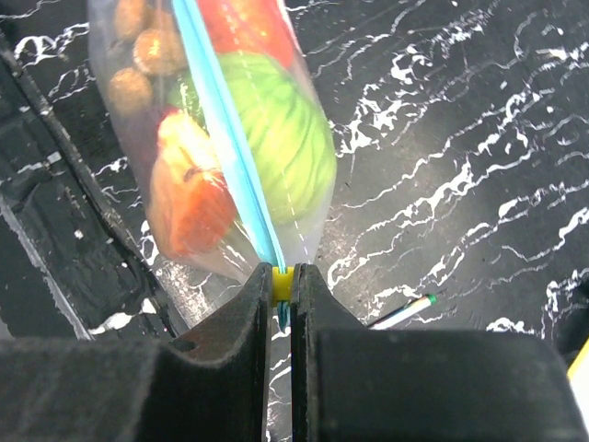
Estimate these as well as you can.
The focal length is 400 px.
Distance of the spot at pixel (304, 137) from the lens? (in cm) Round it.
18 cm
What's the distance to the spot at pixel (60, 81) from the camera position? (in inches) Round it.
15 in
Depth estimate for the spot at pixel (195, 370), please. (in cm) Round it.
5 cm
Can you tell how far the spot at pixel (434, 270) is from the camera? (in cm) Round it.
40 cm
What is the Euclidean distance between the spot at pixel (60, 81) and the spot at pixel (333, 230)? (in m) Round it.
0.30 m
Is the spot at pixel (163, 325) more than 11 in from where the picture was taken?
yes
